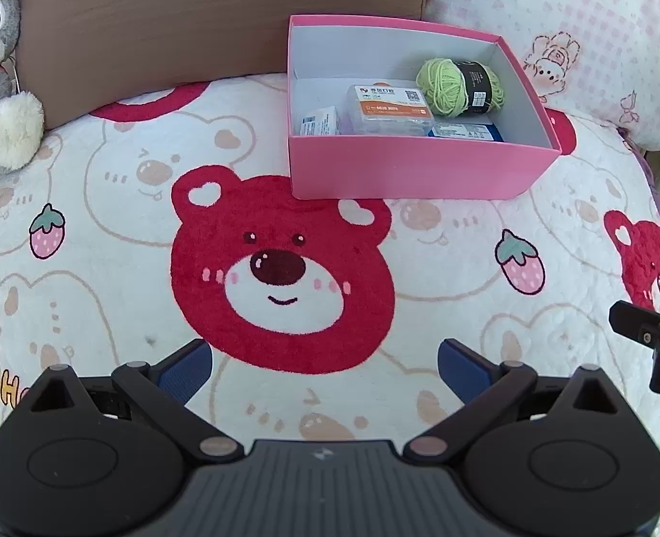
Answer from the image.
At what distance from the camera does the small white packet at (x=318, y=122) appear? 0.384 meters
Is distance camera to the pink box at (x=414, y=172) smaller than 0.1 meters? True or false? False
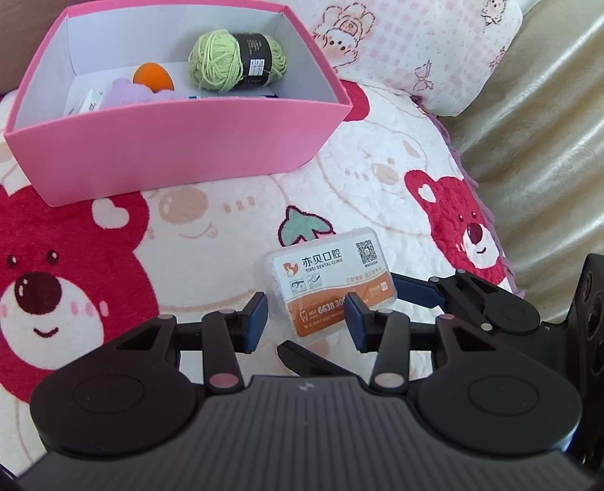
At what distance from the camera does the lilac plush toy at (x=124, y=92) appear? 0.216 meters
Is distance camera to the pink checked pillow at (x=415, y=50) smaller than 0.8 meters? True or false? True
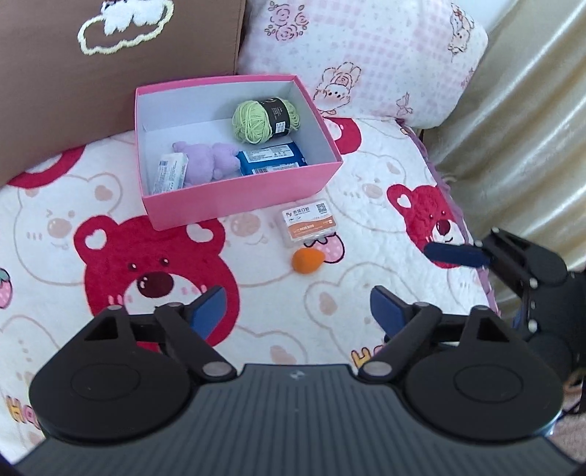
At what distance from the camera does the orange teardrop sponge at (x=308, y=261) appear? 0.401 meters
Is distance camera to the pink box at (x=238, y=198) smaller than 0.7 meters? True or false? True
